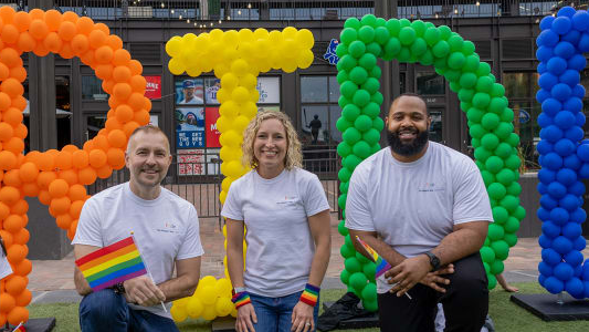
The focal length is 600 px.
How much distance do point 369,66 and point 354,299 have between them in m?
1.69

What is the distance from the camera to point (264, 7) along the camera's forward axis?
22468mm

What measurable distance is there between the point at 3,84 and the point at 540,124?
3922 millimetres

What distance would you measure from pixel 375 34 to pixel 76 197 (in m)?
2.38

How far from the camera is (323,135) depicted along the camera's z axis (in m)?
21.0

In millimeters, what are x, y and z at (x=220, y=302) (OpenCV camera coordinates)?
(-533, 978, 4218)

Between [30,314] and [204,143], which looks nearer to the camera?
[30,314]

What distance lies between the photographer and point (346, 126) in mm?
4491

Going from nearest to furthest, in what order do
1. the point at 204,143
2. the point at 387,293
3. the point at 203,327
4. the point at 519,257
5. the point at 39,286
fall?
the point at 387,293 → the point at 203,327 → the point at 39,286 → the point at 519,257 → the point at 204,143

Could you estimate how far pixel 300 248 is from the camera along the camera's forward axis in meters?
3.34

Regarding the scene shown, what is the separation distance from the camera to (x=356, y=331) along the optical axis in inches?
168

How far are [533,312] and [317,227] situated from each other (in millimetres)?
2280

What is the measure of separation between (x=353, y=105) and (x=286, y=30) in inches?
28.9

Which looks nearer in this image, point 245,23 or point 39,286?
point 39,286

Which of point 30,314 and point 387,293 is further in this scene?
point 30,314

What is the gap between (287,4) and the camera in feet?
75.7

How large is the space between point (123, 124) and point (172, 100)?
16.3 m

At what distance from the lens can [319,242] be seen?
3315 mm

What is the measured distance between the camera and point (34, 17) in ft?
12.5

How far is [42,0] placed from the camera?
23.4 ft

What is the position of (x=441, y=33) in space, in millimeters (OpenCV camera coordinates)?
(1050, -952, 4721)

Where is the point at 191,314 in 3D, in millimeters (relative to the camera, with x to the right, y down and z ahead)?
(-735, 1060, 4166)

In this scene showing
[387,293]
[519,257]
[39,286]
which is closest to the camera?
[387,293]
